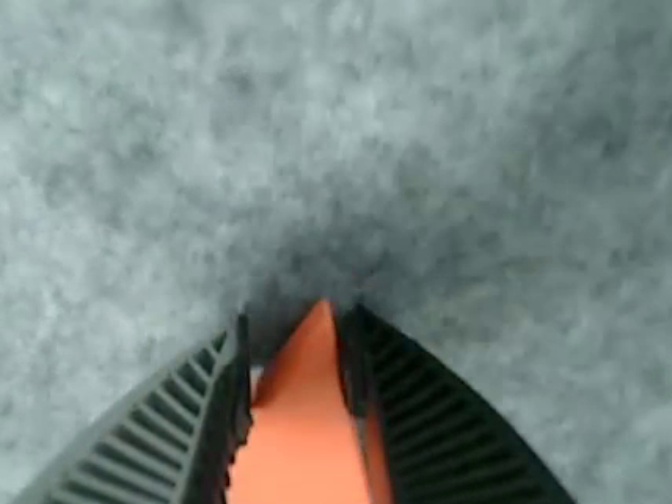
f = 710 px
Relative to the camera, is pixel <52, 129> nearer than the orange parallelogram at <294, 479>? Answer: yes
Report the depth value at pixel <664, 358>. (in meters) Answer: 0.135m
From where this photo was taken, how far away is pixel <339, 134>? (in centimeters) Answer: 11.0cm
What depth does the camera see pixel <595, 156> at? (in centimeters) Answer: 11.3cm
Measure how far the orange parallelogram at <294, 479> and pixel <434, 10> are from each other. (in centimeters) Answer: 8.7cm
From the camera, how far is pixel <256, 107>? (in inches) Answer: 4.2in
